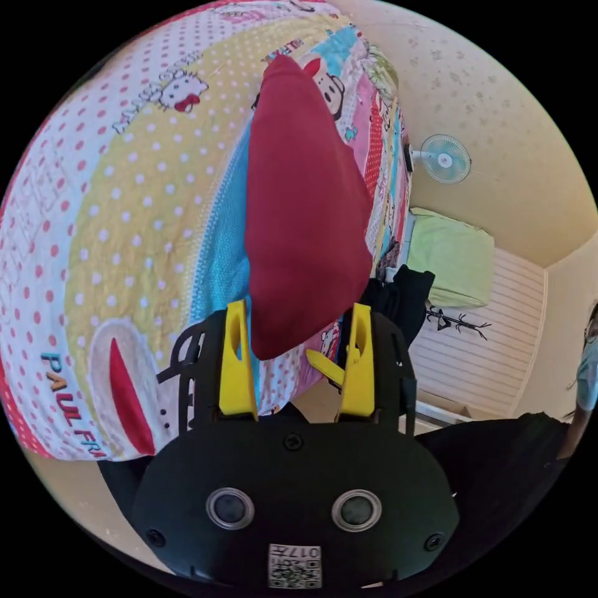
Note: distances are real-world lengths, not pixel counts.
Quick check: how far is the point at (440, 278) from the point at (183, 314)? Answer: about 2604 mm
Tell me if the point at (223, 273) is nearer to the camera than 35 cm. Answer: yes
